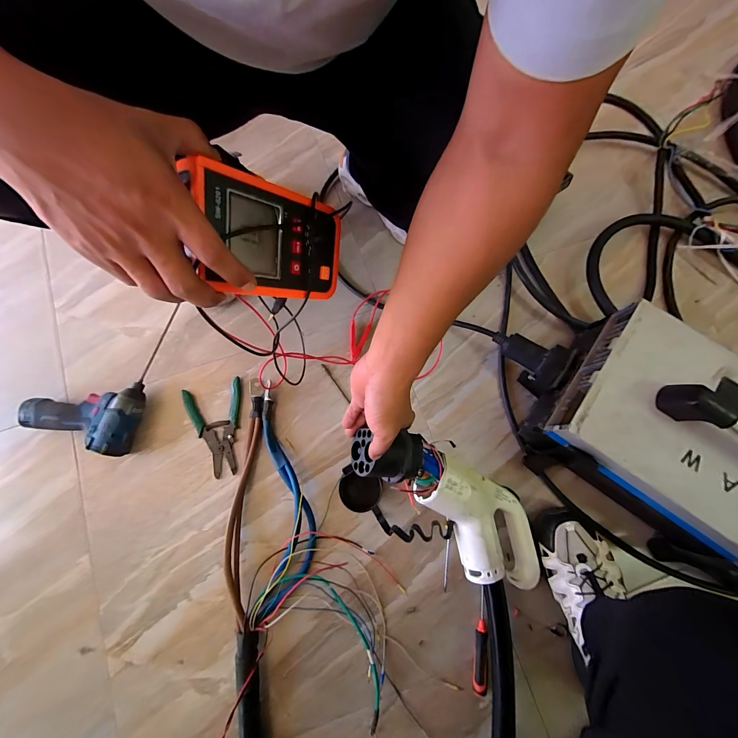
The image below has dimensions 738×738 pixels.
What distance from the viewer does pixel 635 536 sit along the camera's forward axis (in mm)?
546

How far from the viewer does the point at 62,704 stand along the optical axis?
1.602ft

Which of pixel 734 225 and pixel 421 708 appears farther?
pixel 734 225

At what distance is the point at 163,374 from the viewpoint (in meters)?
0.593

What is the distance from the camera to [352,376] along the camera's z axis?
37.9cm

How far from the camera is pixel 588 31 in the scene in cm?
15.2

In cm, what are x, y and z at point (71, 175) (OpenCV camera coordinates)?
(-16.7, -10.8, 18.2)

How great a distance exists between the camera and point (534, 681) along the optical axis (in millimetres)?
498

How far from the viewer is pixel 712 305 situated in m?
0.646

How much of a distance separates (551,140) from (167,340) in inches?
25.07

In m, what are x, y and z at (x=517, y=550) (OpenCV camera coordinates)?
(0.236, 0.289, 0.519)

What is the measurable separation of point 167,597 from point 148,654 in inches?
3.33

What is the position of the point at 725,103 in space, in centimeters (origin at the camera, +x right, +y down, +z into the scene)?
(80.6, -59.9, 73.6)

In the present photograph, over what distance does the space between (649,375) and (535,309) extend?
22.9cm

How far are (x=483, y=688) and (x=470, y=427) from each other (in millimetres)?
384

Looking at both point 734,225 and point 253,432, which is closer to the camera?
point 253,432

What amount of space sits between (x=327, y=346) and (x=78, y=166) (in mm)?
447

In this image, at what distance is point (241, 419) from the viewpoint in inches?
23.10

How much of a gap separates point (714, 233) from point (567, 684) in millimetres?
848

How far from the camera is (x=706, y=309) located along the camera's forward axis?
64.1 centimetres

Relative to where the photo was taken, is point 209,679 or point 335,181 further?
point 335,181
